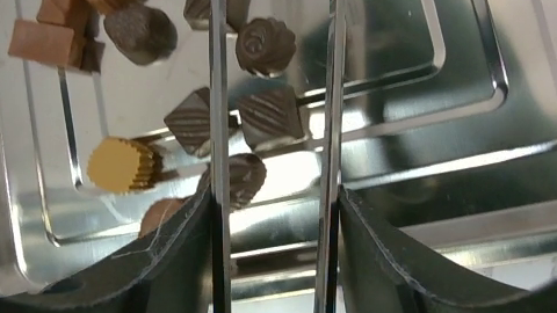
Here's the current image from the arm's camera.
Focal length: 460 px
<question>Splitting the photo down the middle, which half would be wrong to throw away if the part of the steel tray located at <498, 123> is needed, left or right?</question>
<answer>Right.</answer>
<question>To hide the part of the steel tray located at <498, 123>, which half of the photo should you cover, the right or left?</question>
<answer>Right.</answer>
